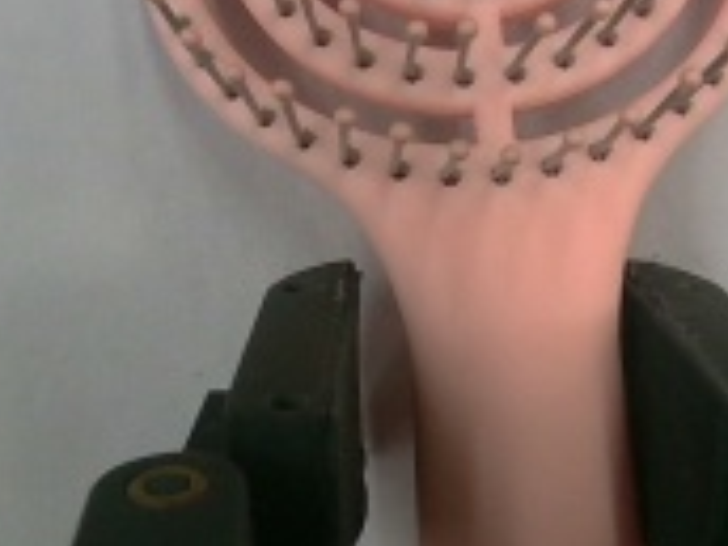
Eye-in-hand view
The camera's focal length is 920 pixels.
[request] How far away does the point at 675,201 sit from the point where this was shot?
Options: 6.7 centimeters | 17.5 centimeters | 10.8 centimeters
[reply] 10.8 centimeters
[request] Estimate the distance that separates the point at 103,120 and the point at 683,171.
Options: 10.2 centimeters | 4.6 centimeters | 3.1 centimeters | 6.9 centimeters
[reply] 6.9 centimeters
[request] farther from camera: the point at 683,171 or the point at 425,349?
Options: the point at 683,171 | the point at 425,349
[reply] the point at 683,171
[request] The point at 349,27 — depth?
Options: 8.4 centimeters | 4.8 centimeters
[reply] 8.4 centimeters
